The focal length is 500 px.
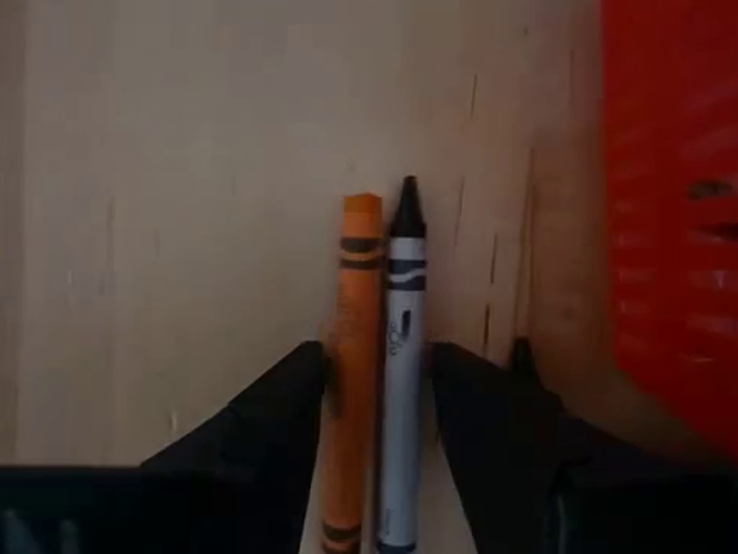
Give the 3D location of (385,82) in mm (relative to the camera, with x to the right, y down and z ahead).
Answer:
(3, -41, 105)

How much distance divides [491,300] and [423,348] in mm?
18

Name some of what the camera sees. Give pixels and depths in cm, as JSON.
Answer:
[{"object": "table", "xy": [152, 231], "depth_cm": 10.0}, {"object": "red basket", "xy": [714, 216], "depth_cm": 8.0}]

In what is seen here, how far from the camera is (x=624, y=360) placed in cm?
10.7

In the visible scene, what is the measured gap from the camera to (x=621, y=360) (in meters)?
0.108

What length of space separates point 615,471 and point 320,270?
65 mm

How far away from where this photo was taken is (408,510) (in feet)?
0.336

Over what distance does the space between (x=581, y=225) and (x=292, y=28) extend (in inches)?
2.95

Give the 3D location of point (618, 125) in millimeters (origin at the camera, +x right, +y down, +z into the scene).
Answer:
(51, -31, 106)

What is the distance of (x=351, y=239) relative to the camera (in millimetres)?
102

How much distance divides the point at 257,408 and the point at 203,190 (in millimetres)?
51

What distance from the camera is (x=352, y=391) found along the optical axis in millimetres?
101

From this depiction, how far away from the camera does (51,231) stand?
9.7 centimetres

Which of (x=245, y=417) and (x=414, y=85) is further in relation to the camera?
(x=414, y=85)

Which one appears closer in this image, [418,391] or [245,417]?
[245,417]

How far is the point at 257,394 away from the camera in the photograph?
7.6 centimetres

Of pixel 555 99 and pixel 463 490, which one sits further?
pixel 555 99

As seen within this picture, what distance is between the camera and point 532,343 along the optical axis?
0.111 m
